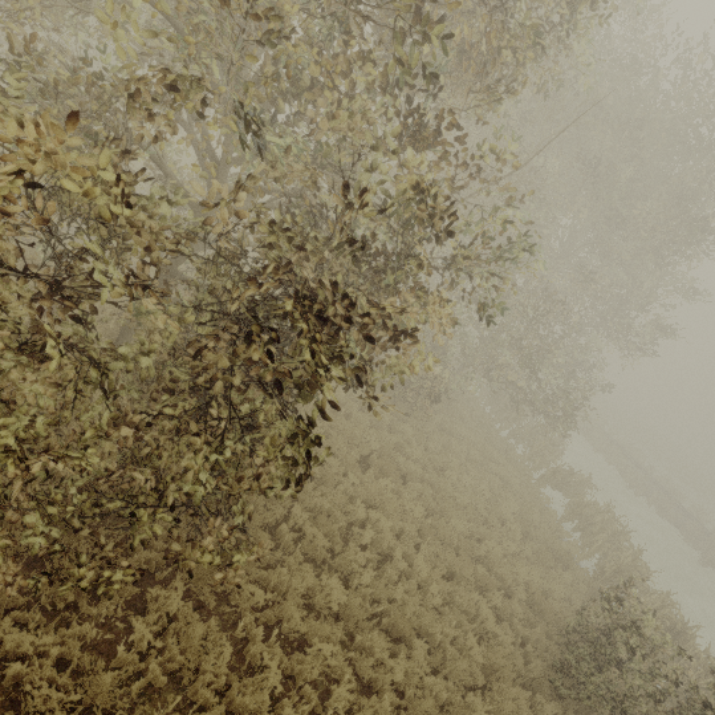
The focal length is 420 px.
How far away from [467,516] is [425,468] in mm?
2006

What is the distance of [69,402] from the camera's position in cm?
421

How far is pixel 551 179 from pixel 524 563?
1239cm

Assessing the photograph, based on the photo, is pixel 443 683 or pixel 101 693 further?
pixel 443 683

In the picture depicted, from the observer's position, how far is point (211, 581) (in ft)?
21.1

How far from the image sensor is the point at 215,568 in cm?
715

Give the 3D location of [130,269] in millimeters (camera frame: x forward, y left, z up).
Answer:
(3302, 1702, 654)

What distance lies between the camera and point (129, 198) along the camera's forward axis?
3352 mm

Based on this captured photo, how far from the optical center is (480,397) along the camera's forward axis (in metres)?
24.1

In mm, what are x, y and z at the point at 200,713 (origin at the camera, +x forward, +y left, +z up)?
(5517, 2035, -4658)

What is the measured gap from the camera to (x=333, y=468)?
33.7ft

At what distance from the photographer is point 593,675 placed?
9008 mm

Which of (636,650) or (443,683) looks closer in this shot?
(443,683)

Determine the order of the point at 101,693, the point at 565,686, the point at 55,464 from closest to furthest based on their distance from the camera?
the point at 55,464 → the point at 101,693 → the point at 565,686

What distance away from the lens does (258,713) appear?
5673 mm

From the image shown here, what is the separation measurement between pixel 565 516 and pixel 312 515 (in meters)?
13.2

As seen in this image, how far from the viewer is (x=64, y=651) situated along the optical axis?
5144 millimetres

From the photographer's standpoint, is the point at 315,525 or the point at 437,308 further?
the point at 315,525

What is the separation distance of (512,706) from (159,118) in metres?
10.4

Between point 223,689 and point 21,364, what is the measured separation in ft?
17.2

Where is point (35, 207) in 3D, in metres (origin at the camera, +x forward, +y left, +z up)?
(2.66, 1.92, 0.89)

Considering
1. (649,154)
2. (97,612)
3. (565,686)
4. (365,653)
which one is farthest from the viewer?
(649,154)
